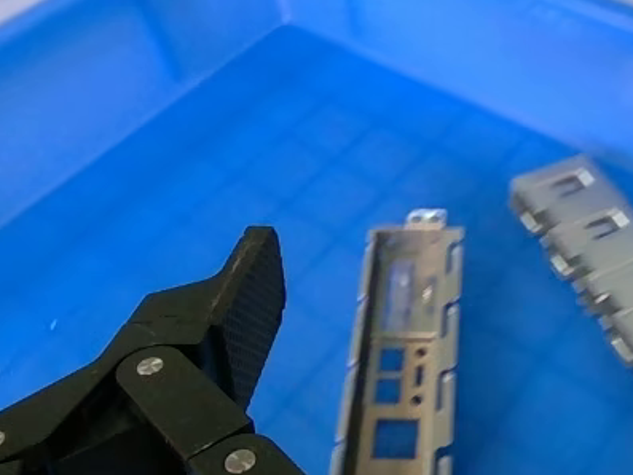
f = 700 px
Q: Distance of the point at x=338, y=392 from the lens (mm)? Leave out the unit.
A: 228
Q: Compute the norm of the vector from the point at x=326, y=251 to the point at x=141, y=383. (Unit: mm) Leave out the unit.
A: 159
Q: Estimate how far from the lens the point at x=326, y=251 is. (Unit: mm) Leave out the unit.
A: 264
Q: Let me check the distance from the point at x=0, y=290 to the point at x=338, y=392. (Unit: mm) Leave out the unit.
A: 134
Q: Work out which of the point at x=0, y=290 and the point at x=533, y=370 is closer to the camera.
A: point at x=533, y=370
